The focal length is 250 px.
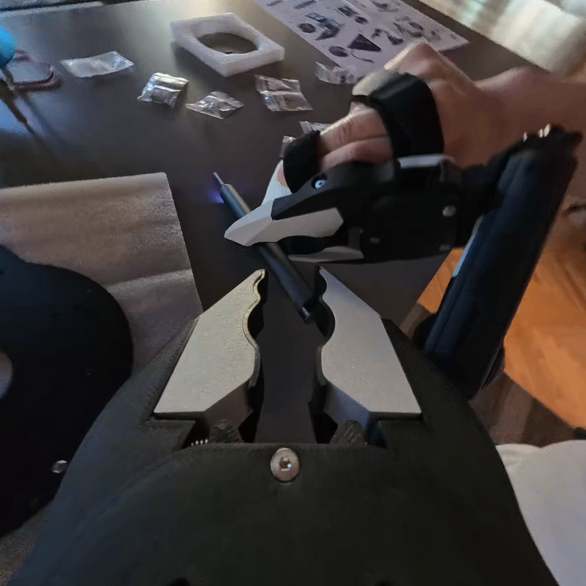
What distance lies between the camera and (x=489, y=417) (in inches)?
50.70

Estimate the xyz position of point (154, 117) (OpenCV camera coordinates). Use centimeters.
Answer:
(-15.2, -19.2, 27.0)

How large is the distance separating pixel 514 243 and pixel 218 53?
0.420 metres

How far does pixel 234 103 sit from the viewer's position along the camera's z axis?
1.006 ft

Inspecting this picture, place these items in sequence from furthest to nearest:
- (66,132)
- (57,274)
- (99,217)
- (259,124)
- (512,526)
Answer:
(259,124), (66,132), (99,217), (57,274), (512,526)

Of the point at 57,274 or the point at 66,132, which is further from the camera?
the point at 66,132

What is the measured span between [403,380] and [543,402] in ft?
6.531

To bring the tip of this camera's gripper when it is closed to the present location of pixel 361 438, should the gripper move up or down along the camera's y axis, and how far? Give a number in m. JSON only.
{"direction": "down", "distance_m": 0.048}

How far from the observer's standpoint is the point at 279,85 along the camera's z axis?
34.0 centimetres

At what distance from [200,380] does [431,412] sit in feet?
0.208

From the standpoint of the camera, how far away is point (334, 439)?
5.7cm

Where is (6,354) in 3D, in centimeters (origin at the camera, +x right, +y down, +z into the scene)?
(-16.8, 3.6, 14.4)

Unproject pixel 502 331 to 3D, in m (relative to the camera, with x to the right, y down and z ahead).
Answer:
(0.079, 0.015, 0.093)

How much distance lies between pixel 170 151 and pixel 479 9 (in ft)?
21.910

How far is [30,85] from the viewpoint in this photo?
10.04 inches

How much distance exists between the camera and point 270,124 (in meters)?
0.302

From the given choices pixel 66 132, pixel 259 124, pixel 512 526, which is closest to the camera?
pixel 512 526

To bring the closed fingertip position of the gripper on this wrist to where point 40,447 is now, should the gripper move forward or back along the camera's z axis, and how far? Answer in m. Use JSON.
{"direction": "back", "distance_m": 0.025}

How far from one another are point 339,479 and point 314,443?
0.131 metres

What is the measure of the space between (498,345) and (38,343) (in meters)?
0.239

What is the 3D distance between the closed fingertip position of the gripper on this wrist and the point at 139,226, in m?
0.143

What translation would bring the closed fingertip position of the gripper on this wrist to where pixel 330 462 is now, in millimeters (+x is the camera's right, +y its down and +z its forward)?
(8, 49, -103)

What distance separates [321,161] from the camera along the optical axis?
13.5 centimetres

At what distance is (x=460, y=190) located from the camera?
0.354 ft

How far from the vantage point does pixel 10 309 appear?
0.510 ft

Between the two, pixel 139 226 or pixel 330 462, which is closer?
pixel 330 462

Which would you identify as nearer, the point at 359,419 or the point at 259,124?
the point at 359,419
